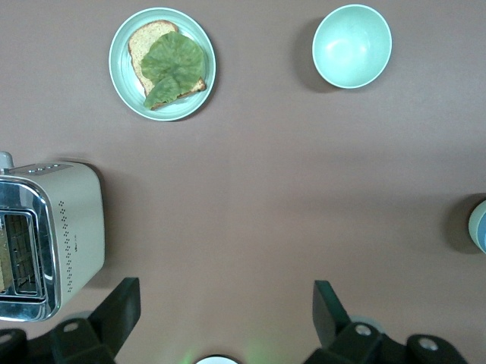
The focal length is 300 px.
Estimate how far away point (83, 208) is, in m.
0.538
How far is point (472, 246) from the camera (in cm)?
62.8
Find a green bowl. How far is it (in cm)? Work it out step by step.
Location: (351, 45)
Edge pixels: (312, 46), (391, 46)
Size in pixels = 391 - 312 = 79 px
Physical size: about 13.4 cm
Distance from the camera = focal length * physical size / size in pixels = 300 * 13.4 / 79 = 50.9 cm
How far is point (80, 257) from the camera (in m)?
0.537
